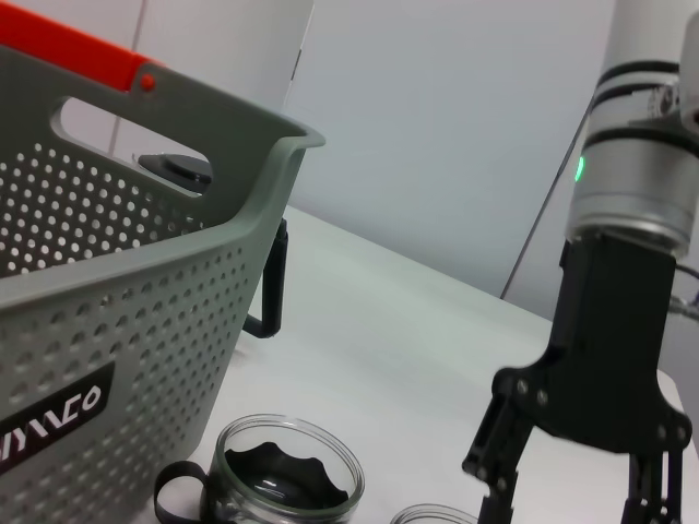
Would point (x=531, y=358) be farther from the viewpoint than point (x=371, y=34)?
No.
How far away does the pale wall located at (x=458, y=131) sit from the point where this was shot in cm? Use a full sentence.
The camera is separated from the pale wall located at (x=458, y=131) by 90.6 centimetres.
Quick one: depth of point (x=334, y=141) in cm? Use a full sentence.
Point (x=334, y=141) is at a depth of 95.8 centimetres.
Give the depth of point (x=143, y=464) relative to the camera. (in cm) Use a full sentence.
From the lens, point (x=143, y=464) is about 29.4 centimetres away.
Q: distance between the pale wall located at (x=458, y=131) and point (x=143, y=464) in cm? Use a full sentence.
Measured point to point, the pale wall located at (x=458, y=131) and point (x=143, y=464) are 71.3 centimetres apart.
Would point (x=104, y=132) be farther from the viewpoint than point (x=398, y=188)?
No.
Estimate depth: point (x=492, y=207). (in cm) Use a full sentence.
In this image, the depth of point (x=492, y=207) is roughly 91.9 centimetres.
